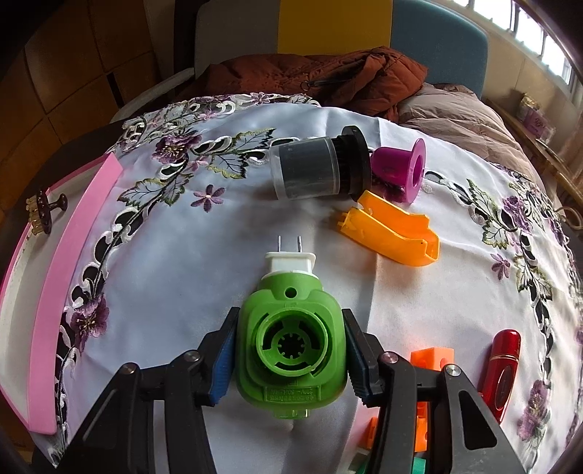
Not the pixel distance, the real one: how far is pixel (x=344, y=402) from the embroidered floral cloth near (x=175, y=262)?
roughly 5.4 inches
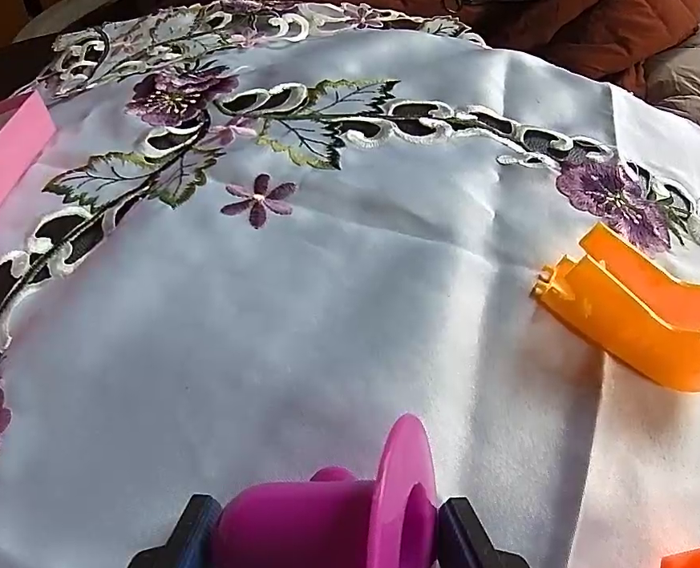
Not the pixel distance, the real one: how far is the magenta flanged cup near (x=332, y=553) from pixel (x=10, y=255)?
roughly 7.3 inches
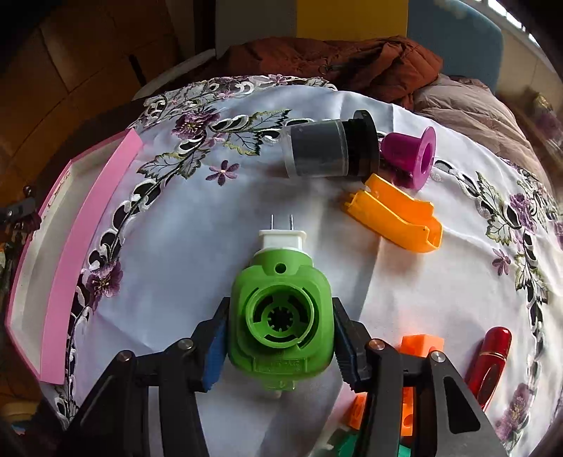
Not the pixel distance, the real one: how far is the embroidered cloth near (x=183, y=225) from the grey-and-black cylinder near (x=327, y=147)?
roughly 4.6 inches
